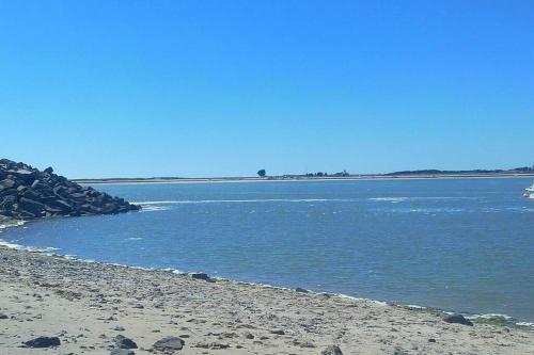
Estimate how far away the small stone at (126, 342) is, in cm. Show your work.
Edges: (114, 339), (137, 347)
Real size ≈ 33.7 cm
Size in pixels = √((137 - 114)² + (347 - 339)²) = 24 px
Focal length ≈ 700 px
Distance = focal length · real size / size in pixels = 700 · 33.7 / 24 = 982.9 cm
